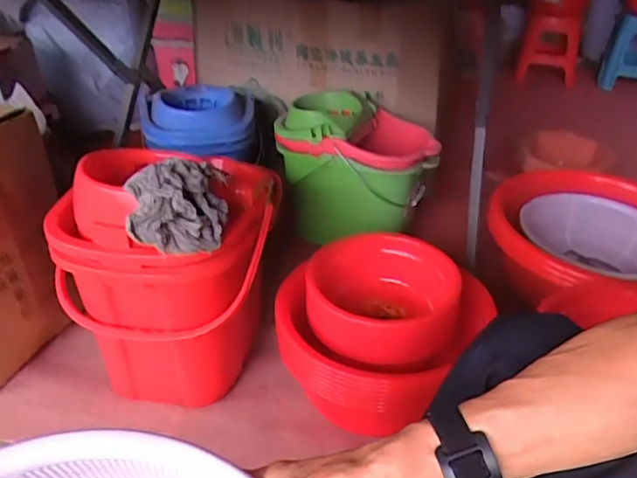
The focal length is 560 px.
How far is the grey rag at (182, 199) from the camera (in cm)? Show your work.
Opposite edges: (127, 216), (228, 216)
Actual span ≈ 13.7 cm
Span in the image = 228 - 127 = 101 px
Depth = focal length · actual span / span in the image = 560 · 13.7 / 101 = 76.0 cm
